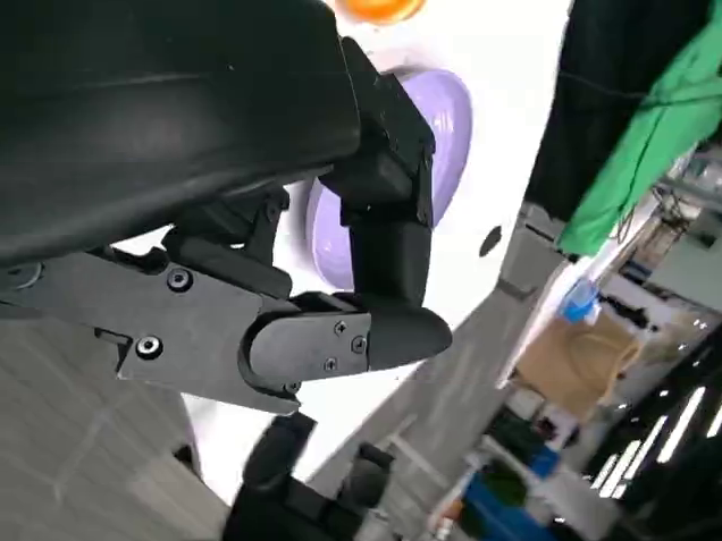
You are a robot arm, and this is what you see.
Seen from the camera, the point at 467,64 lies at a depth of 0.39 m.
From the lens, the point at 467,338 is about 2.89 m away.
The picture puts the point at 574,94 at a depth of 0.73 m.
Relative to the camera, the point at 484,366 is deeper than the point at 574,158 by 2.69 m.
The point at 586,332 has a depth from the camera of 1.21 m.
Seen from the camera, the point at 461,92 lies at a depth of 0.36 m.
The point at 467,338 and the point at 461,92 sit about 2.67 m from each other.
